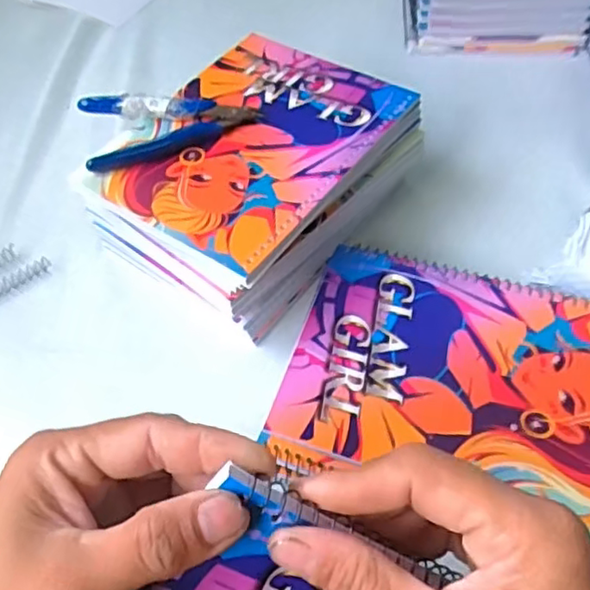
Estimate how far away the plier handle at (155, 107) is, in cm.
42.8
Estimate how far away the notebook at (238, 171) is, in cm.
41.7
